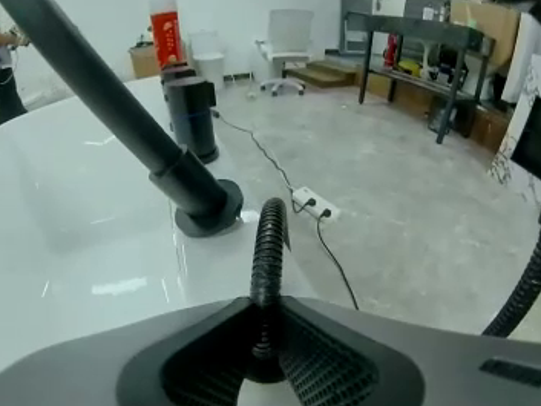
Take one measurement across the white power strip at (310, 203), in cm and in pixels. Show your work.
Real size ≈ 22.3 cm
Edge pixels: (293, 192), (335, 219)
Size in pixels = √((335 - 293)² + (219 - 192)²) = 50 px
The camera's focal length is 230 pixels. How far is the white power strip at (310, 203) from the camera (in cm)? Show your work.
Depth = focal length · real size / size in pixels = 230 · 22.3 / 50 = 102.6 cm
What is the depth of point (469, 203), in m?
1.004
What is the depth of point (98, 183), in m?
0.735
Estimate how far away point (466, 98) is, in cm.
140.0
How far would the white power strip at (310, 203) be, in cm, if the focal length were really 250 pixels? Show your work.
Depth = focal length · real size / size in pixels = 250 · 22.3 / 50 = 111.5 cm
